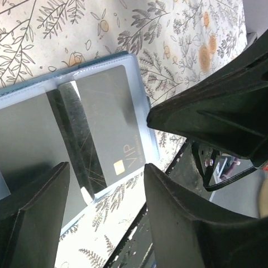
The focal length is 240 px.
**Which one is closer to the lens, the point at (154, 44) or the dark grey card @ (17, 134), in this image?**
The dark grey card @ (17, 134)

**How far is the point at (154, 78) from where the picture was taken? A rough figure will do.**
25 centimeters

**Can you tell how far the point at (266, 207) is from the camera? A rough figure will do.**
66 centimeters

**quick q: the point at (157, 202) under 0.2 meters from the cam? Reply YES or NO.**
YES

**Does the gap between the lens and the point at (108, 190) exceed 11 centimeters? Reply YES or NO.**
YES

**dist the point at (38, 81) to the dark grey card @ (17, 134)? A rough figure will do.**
4 centimeters

